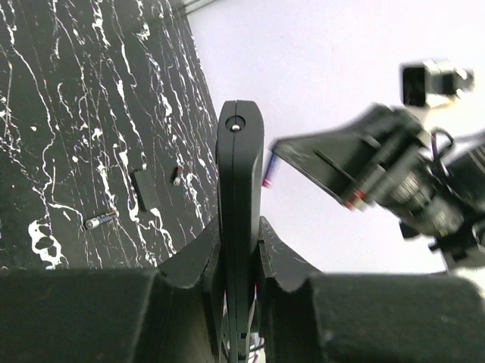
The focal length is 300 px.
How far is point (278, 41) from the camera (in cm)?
79.2
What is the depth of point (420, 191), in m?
0.286
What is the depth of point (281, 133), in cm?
82.0
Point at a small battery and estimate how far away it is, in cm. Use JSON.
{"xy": [92, 223], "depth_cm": 30.5}
